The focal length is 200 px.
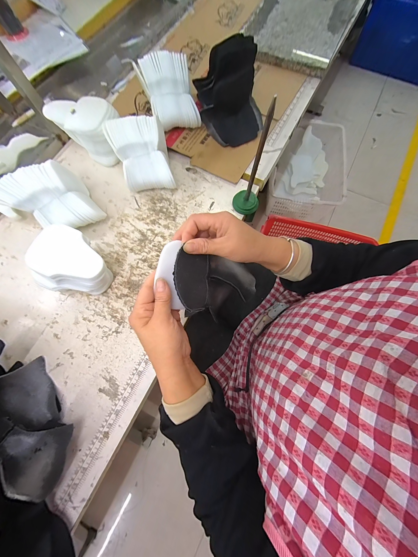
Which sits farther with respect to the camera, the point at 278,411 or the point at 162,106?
the point at 162,106

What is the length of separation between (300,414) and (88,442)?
1.301 feet

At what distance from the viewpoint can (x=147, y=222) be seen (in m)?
0.49

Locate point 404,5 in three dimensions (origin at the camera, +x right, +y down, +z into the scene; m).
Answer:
(1.413, -1.970, 1.454)

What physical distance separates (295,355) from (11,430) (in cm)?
44.3

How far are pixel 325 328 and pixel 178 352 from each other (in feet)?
0.58

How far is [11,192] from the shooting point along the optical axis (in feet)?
1.32

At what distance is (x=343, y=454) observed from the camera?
0.15 meters

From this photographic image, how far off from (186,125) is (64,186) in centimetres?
35.3

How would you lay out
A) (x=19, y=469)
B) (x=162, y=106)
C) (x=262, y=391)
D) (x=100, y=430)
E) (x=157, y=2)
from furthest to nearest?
(x=157, y=2) → (x=162, y=106) → (x=100, y=430) → (x=19, y=469) → (x=262, y=391)

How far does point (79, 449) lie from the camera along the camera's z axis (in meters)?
0.36

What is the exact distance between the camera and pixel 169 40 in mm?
682

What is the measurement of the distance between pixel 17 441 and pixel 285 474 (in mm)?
408

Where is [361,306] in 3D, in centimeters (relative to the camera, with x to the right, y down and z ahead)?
(16.1, 2.9, 21.3)

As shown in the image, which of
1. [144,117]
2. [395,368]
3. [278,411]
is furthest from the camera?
[144,117]

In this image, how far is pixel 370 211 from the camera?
1.36 m

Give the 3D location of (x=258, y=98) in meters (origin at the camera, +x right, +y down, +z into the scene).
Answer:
(0.149, -0.542, 0.608)

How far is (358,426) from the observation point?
0.502ft

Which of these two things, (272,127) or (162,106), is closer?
(162,106)

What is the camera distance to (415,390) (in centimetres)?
14.9

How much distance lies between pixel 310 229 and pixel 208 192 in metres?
0.79

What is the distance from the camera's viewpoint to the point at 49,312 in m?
0.44

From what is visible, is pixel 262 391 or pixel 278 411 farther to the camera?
pixel 262 391
